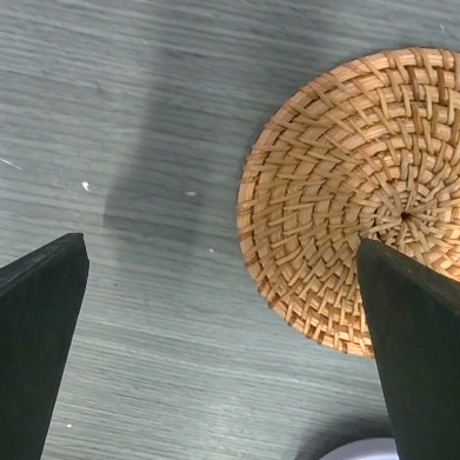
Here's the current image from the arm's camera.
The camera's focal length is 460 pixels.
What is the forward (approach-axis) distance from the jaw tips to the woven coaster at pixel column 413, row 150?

0.8 in.

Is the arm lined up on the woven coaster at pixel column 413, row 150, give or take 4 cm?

No.

